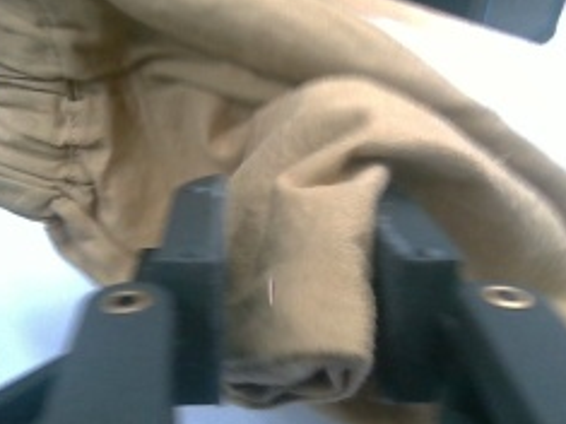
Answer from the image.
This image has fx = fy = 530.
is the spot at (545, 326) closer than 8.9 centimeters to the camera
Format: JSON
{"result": true}

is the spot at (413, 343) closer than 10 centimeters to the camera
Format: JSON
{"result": true}

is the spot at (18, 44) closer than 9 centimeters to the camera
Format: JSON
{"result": false}

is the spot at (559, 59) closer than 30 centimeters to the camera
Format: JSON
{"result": false}

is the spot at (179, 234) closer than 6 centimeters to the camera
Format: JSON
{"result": false}

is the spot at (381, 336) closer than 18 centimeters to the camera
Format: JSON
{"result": true}

